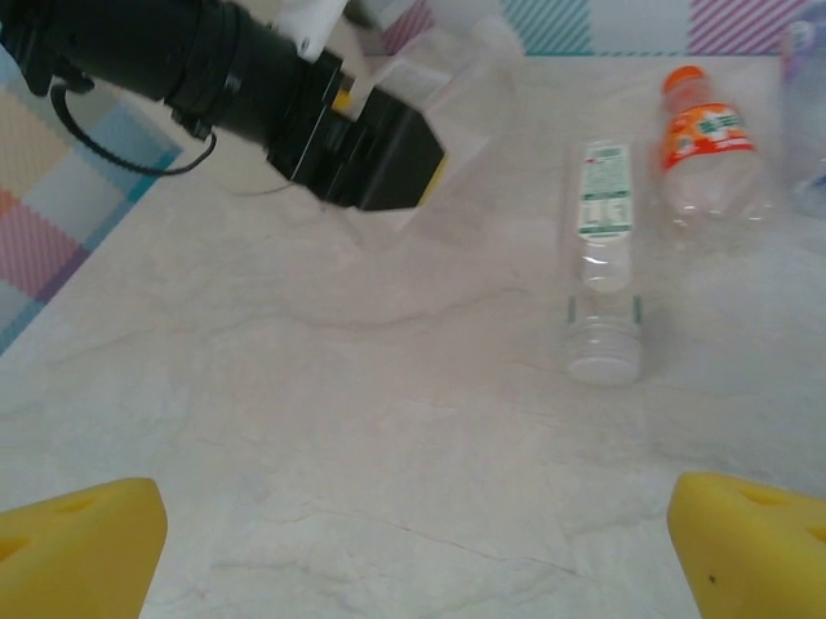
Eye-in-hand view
the bottle located at (x=713, y=164) side-to-side offset from the jaws (centimetres; use signs: + is right):
18.2
forward distance from the jaw tips along the approach axis to the bottle located at (x=713, y=164) (centimetres):
24.4
Vertical gripper aim correction toward the bottle located at (x=713, y=164) (wrist cam):
up
